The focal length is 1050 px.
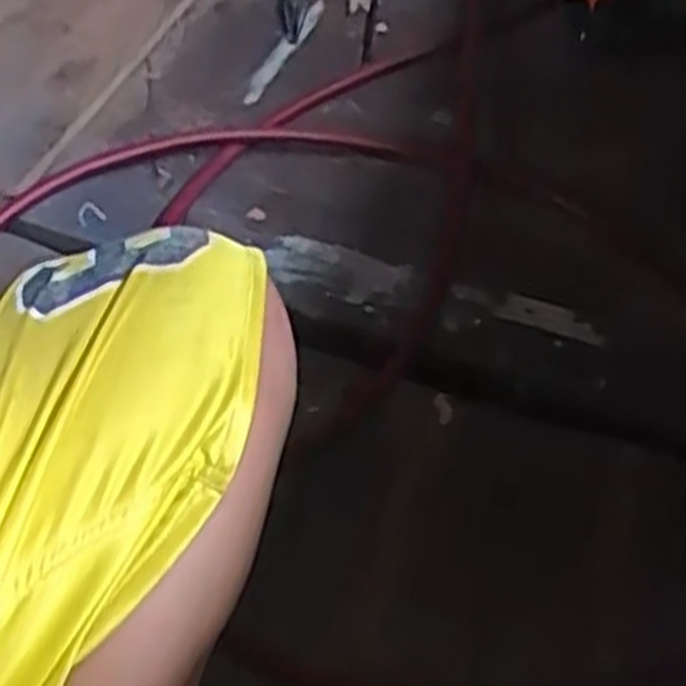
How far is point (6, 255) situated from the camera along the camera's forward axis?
81.1 cm

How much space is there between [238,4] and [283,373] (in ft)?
2.075

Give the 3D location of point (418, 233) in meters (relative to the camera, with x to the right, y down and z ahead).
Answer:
(0.060, -0.088, 0.845)

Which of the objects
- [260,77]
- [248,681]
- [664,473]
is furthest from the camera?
[260,77]

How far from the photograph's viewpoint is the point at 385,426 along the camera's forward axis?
726mm

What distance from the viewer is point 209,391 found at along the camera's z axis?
49.8cm

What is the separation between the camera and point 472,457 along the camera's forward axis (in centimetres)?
71.9

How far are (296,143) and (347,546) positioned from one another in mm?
355

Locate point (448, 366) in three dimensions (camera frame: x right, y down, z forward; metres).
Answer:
(0.075, 0.017, 0.751)

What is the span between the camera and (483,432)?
722 mm

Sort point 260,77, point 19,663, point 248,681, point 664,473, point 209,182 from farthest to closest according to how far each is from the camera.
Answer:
point 260,77, point 209,182, point 664,473, point 248,681, point 19,663

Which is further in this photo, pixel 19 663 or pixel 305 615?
pixel 305 615

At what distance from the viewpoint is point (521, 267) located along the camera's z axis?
1.045m

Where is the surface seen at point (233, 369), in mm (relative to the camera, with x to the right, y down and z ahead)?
(-53, 13, 508)

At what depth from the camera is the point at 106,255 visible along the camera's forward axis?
0.535 meters

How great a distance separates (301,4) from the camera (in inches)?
42.32

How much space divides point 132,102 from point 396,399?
1.255ft

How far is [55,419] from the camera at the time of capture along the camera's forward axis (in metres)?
0.470

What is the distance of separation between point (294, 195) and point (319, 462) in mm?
248

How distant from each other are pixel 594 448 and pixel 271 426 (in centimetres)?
26.3

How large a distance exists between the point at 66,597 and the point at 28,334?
4.92 inches

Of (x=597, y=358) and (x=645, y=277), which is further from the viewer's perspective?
(x=645, y=277)

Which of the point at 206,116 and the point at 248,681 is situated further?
the point at 206,116
